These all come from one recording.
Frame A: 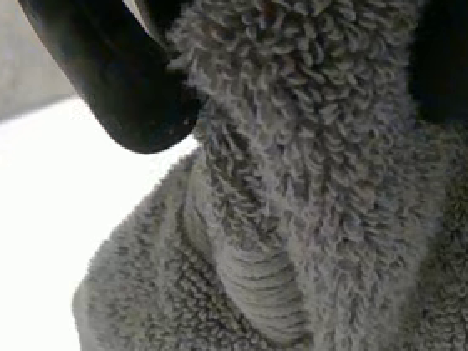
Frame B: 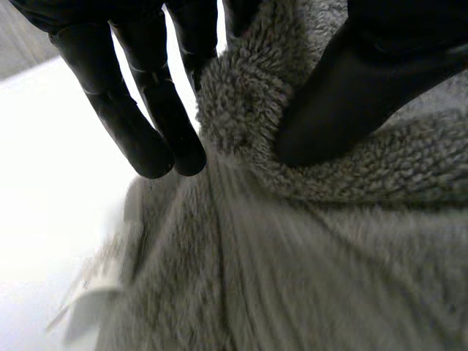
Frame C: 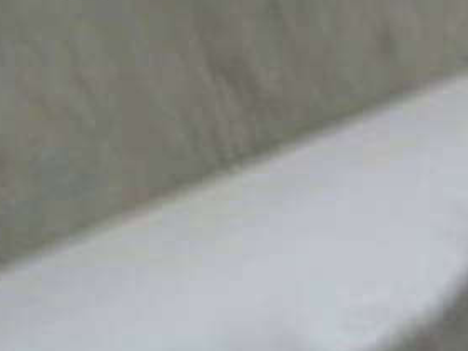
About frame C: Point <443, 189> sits 52.1 cm from the camera.
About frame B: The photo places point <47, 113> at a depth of 40.2 cm.
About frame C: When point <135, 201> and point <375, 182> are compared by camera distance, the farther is point <135, 201>.
